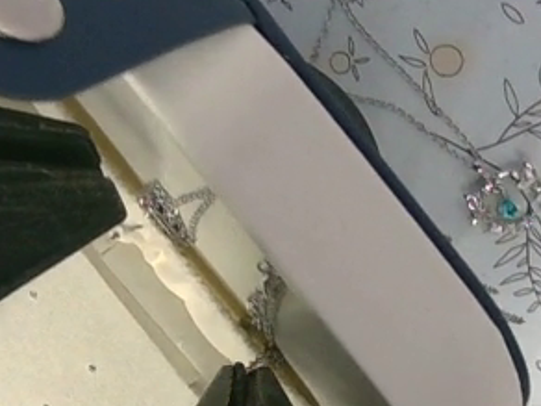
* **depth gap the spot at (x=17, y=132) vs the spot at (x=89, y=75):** 43 millimetres
